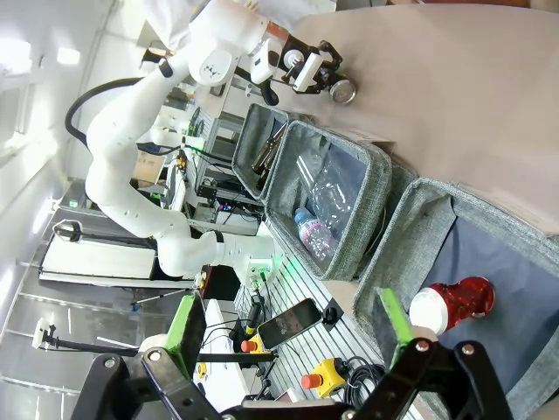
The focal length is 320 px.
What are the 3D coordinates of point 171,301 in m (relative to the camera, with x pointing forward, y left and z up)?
(3.813, 1.400, -1.097)

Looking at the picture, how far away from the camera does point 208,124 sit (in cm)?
220.1

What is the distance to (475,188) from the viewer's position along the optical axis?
1.213ft

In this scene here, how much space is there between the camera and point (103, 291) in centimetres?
332.8

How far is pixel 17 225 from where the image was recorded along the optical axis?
278.3 cm

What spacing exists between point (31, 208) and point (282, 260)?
3889 mm

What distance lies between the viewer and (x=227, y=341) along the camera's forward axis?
1091 mm

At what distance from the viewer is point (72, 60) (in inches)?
127.00

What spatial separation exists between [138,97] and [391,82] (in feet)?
1.61

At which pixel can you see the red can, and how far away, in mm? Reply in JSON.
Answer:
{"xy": [454, 302], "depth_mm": 267}

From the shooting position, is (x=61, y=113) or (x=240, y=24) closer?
(x=240, y=24)

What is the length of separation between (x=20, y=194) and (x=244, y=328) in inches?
134.96

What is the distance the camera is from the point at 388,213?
1.586ft

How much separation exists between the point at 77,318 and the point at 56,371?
73.0 centimetres

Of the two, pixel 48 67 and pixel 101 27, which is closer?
pixel 48 67

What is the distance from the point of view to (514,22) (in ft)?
1.01

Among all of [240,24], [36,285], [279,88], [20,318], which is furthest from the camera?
[36,285]

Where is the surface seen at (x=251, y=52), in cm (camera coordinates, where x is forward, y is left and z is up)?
(54.3, 5.4, 31.1)
